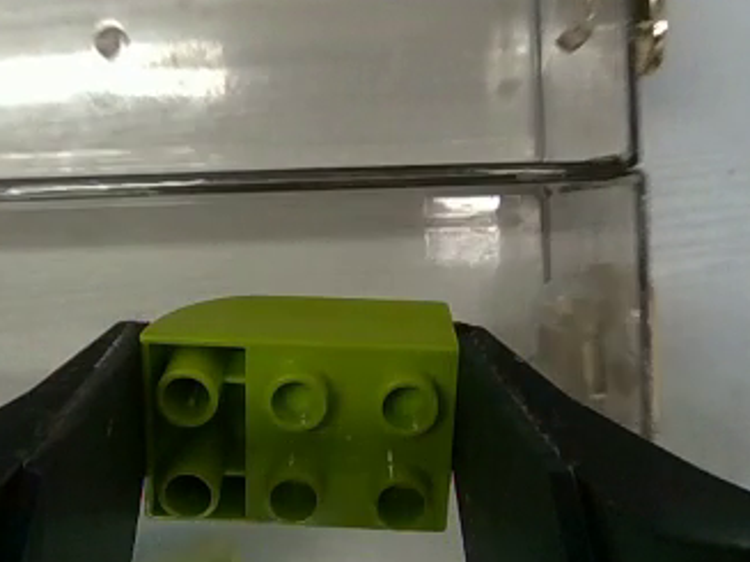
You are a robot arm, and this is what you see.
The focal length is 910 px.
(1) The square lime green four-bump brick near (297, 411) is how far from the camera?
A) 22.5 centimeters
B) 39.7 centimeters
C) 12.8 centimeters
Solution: C) 12.8 centimeters
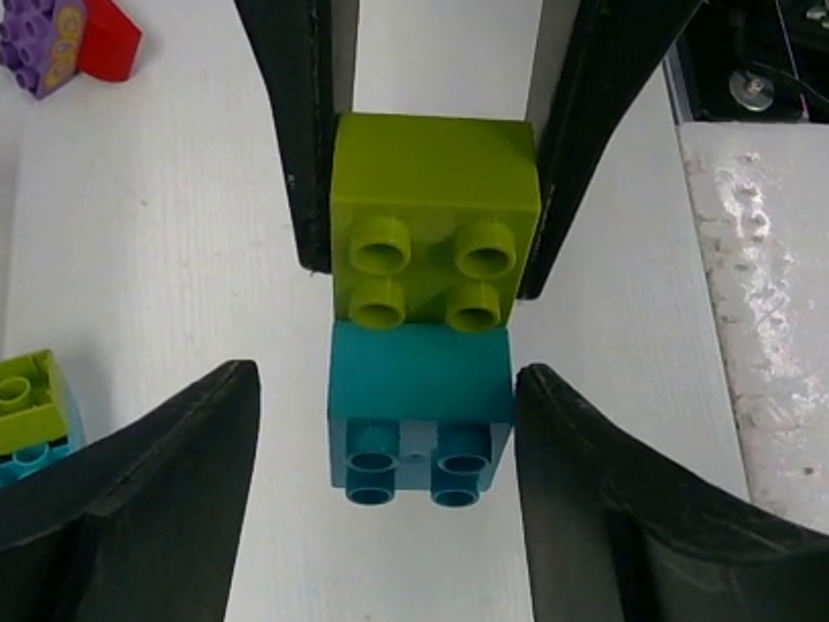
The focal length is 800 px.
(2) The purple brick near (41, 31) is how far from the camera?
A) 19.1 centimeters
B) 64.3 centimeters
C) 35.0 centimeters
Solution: C) 35.0 centimeters
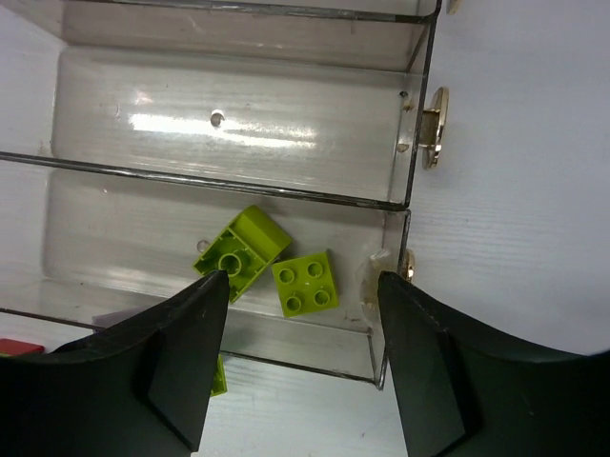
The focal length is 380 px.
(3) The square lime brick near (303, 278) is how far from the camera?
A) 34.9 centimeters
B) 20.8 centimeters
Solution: B) 20.8 centimeters
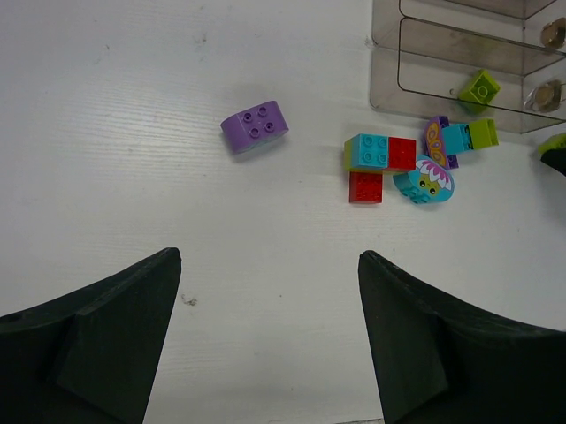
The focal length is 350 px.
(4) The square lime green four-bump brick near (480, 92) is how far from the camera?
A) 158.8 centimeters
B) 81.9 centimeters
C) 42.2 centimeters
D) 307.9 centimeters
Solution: C) 42.2 centimeters
